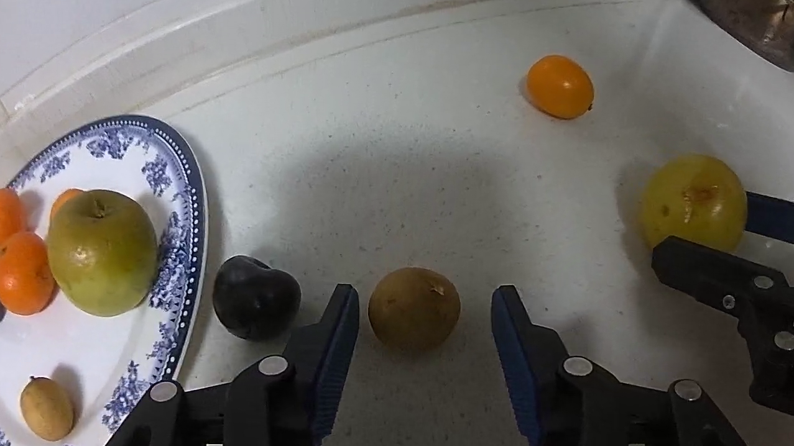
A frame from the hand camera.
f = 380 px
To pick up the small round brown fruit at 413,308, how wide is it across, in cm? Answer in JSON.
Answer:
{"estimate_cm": 2.7}
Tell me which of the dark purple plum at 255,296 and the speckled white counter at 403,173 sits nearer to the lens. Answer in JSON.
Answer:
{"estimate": "dark purple plum"}
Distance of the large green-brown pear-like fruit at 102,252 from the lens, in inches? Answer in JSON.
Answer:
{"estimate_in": 3.7}
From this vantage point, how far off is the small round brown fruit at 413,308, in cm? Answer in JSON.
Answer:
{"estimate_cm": 10.8}
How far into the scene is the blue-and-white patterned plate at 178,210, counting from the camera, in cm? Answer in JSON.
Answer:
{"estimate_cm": 13.9}
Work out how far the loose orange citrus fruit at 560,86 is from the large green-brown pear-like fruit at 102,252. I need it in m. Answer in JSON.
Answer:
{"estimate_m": 0.213}
